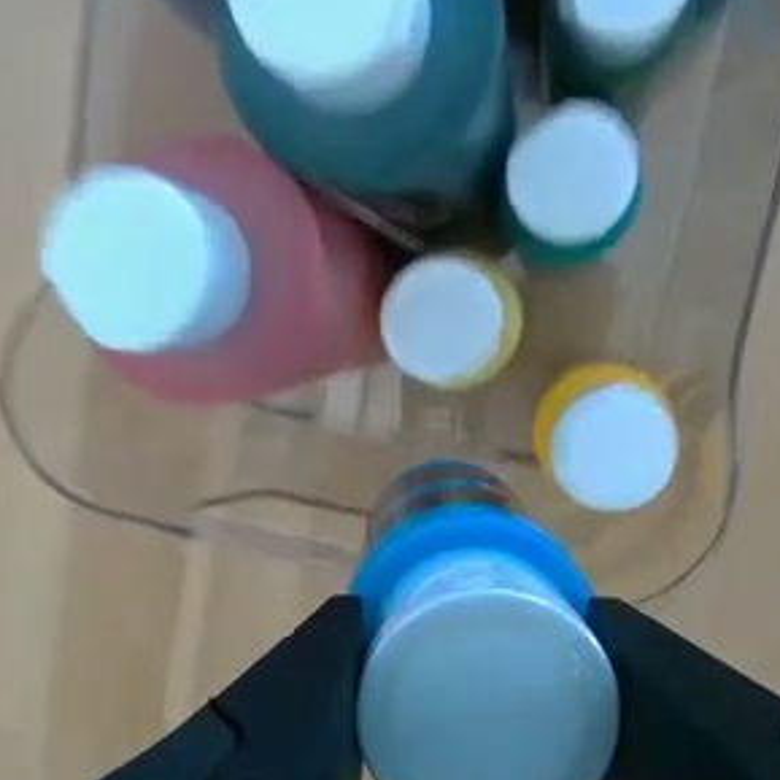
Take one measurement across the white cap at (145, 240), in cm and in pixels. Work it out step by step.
True size ≈ 2.7 cm
Edges: (145, 171), (145, 352)
Apparent size = 352 − 171 = 181 px
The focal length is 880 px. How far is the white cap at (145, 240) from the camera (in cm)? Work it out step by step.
Distance = focal length × true size / apparent size = 880 × 2.7 / 181 = 13.1 cm
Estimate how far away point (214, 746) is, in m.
0.07
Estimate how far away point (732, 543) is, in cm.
29.0
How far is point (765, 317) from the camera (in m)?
0.28
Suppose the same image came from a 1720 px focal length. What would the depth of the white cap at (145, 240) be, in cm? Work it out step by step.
Distance = focal length × true size / apparent size = 1720 × 2.7 / 181 = 25.7 cm
